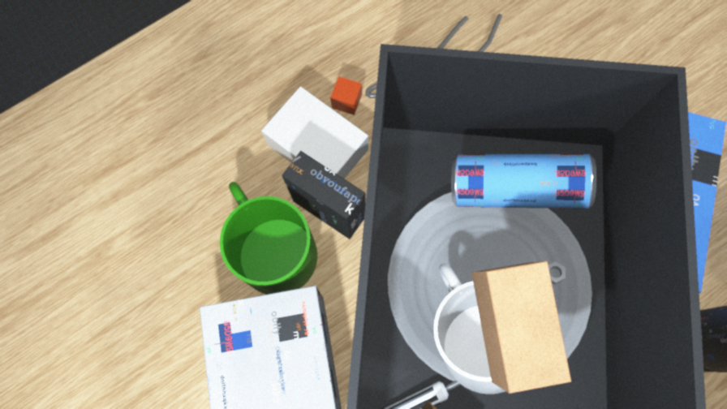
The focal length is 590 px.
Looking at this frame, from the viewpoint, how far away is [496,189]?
0.568m

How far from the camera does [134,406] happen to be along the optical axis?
1.947 feet

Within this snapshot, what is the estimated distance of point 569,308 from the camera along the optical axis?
0.599 m

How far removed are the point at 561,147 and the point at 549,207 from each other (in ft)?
0.386

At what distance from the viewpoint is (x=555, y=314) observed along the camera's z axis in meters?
0.448

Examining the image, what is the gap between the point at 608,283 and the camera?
61.1 centimetres

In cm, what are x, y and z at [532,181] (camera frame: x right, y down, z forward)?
(16.0, -2.2, 55.8)

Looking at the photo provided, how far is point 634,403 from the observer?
527 millimetres

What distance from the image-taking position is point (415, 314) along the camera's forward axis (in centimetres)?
60.0

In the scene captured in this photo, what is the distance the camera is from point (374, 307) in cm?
61.5

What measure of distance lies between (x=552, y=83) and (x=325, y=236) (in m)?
0.277

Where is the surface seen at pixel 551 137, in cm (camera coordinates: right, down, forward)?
(20.8, -7.4, 65.2)

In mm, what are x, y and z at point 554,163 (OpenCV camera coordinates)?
(181, -39, 558)

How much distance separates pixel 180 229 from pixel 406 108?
27.6 centimetres

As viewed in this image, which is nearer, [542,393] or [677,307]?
[677,307]

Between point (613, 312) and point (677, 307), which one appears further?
point (613, 312)

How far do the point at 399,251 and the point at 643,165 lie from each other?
0.247 metres

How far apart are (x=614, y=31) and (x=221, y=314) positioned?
552mm

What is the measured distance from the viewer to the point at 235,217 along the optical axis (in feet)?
1.861

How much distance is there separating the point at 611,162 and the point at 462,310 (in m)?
0.227

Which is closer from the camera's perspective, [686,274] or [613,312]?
[686,274]
